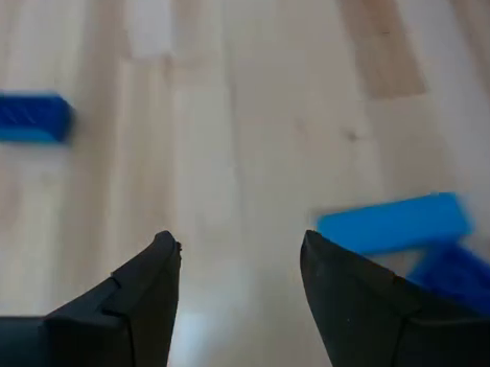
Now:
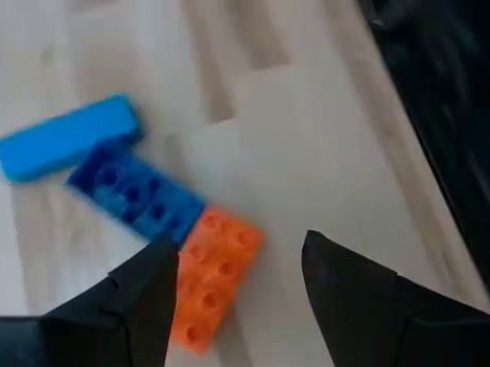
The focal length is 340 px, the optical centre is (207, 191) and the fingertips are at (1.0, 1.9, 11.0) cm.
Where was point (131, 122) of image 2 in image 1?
[465, 224]
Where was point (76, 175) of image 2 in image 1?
[421, 270]
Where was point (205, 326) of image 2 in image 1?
out of view
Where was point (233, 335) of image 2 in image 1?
out of view
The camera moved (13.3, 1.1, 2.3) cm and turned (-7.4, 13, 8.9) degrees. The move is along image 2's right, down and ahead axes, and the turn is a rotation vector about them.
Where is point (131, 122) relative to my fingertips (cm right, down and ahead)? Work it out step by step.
Same point in image 1: (465, 224)
Lens distortion: small
With the camera's turn undone = (465, 224) rotated by (7.4, -13, -8.9) degrees = (359, 149)
Shift in x = 359 − 131 = 228 px
Pixels from centre = 359 − 207 = 152 px
Depth = (focal length × move right − pixels from centre × move ahead) / shift = (340 × 13.3 − 152 × 2.3) / 228 = (4522 − 349.6) / 228 = 4172.4 / 228 = 18.3 cm
Right of the camera = (x − centre x) × depth / focal length = (131 − 207) × 18.3 / 340 = -4.1 cm
Down from the camera = (y − centre y) × depth / focal length = (122 − 191) × 18.3 / 340 = -3.7 cm
Offset = (right, down, depth) − fingertips = (-4.1, -3.7, 18.3) − (1.0, 1.9, 11.0) = (-5.1, -5.6, 7.3) cm
Between the fingers? no
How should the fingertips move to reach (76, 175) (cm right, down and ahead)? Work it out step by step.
Same point in image 1: (421, 270)
Lens distortion: small
With the camera's turn undone = (421, 270) rotated by (7.4, -13, -8.9) degrees = (328, 195)
Shift in x = 328 − 76 = 252 px
Pixels from centre = 328 − 207 = 121 px
Depth = (focal length × move right − pixels from centre × move ahead) / shift = (340 × 13.3 − 121 × 2.3) / 252 = (4522 − 278.3) / 252 = 4243.7 / 252 = 16.8 cm
Right of the camera = (x − centre x) × depth / focal length = (76 − 207) × 16.8 / 340 = -6.5 cm
Down from the camera = (y − centre y) × depth / focal length = (175 − 191) × 16.8 / 340 = -0.8 cm
Offset = (right, down, depth) − fingertips = (-6.5, -0.8, 16.8) − (1.0, 1.9, 11.0) = (-7.5, -2.7, 5.8) cm
Between the fingers? no
